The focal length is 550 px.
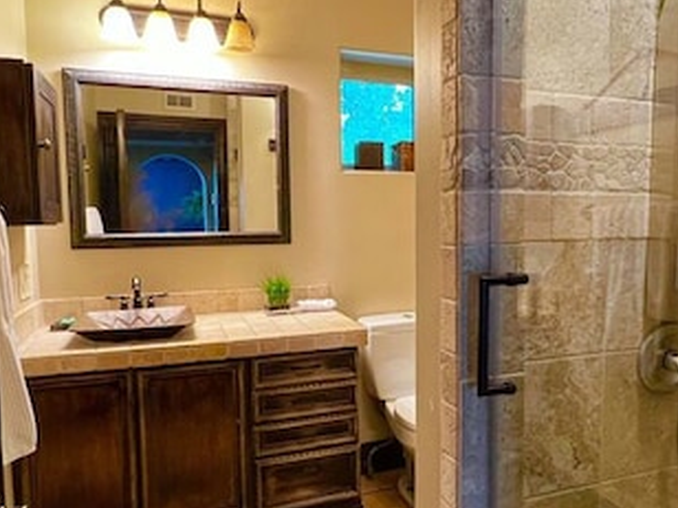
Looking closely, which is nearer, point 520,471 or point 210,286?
point 520,471

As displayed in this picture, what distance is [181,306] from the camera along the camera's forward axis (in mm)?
2700

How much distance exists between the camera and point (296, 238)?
288 centimetres

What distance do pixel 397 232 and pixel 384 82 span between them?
0.80 metres

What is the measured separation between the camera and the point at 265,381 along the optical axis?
228 cm

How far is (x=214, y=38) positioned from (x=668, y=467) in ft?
8.11

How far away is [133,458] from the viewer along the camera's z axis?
84.8 inches

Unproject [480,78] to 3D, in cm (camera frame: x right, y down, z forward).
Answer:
(30, -36, 113)

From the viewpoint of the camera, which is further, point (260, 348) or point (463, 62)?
point (260, 348)

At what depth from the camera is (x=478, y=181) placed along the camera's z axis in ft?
3.76

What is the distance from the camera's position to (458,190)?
3.74ft

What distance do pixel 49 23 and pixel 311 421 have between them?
80.2 inches

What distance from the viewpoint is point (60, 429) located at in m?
2.08

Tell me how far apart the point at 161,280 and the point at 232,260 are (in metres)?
0.33

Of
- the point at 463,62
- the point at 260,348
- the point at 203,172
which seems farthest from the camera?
the point at 203,172

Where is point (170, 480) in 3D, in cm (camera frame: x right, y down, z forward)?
(-63, 87, 220)

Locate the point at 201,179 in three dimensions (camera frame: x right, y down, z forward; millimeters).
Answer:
(-638, -358, 2757)

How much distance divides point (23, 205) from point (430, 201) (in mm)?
1492

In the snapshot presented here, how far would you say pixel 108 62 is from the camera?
262cm

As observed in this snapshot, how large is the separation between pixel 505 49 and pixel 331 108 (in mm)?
1809

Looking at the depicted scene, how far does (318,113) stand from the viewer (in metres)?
2.87

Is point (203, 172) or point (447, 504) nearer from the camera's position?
point (447, 504)

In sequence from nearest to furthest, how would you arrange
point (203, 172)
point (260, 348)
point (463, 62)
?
1. point (463, 62)
2. point (260, 348)
3. point (203, 172)
